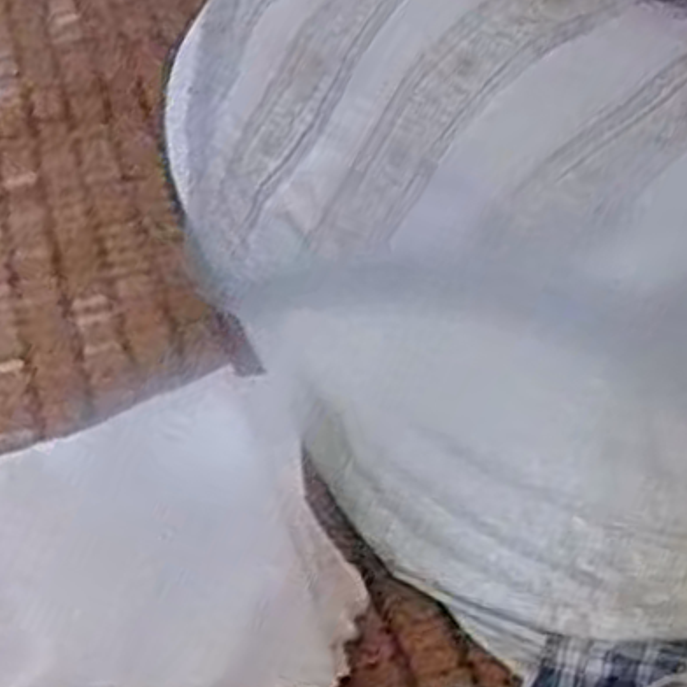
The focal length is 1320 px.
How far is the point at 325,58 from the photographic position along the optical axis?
82.9 centimetres

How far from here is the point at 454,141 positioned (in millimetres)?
758

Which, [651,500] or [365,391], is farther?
[365,391]

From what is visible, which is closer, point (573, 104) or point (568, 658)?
point (568, 658)

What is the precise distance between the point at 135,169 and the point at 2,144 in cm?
20.4

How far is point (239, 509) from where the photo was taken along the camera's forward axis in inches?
28.12

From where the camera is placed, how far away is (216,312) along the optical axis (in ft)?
2.98

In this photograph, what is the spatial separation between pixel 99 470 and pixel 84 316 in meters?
0.23

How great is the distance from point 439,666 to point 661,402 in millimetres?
195

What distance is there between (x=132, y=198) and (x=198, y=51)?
0.417 feet

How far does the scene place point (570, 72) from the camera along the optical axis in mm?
730

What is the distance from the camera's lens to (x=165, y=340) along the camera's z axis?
91.3 cm

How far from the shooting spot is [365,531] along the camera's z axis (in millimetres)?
744

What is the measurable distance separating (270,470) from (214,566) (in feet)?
0.22

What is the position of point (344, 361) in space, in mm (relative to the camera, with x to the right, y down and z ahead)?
(1, 11, 772)

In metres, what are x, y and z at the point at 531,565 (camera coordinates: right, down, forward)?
(0.096, 0.113, 0.663)

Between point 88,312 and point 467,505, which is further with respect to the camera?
point 88,312

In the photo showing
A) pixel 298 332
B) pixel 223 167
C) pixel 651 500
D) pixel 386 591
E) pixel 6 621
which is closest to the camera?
pixel 651 500

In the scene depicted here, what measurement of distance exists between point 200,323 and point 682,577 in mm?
409

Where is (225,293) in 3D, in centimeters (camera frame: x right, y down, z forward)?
(-7.9, -3.4, 90.6)

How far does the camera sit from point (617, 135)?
69.5cm

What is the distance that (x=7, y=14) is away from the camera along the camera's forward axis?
1306 mm

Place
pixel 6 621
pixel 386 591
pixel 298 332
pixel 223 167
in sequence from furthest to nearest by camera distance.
1. pixel 223 167
2. pixel 298 332
3. pixel 386 591
4. pixel 6 621
